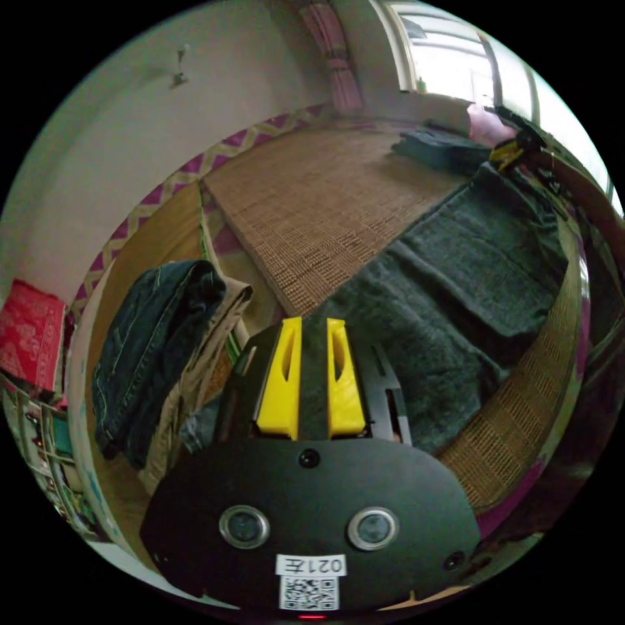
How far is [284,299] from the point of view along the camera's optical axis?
0.35 metres

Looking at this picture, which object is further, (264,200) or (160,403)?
(264,200)

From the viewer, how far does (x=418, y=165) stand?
0.49 m

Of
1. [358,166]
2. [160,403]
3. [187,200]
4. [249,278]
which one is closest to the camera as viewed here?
[160,403]

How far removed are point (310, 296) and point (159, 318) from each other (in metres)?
0.29

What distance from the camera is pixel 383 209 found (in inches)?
15.98

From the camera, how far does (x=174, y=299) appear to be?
0.27 metres

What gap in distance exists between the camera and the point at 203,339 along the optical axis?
0.31m

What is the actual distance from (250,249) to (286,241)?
0.10 meters

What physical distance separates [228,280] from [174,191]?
170.3cm

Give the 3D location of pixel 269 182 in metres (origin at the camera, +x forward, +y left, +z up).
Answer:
(0.627, 0.192, 0.552)

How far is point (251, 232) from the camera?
18.82 inches

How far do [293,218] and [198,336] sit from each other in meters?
0.38

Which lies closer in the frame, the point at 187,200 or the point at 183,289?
the point at 183,289

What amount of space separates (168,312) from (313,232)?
1.168 ft

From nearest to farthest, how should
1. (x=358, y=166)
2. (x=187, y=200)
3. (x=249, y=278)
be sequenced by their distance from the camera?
(x=249, y=278) < (x=358, y=166) < (x=187, y=200)

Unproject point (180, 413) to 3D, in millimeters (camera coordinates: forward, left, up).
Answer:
(264, 257, -182)

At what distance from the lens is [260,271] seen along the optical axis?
39.8 centimetres

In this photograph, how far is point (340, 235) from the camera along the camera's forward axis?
0.40 metres

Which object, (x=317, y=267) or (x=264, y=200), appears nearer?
(x=317, y=267)

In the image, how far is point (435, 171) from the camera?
1.471 ft

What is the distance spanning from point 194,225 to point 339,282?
0.67 metres

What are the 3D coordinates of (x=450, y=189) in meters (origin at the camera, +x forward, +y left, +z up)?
(0.396, -0.417, 0.397)
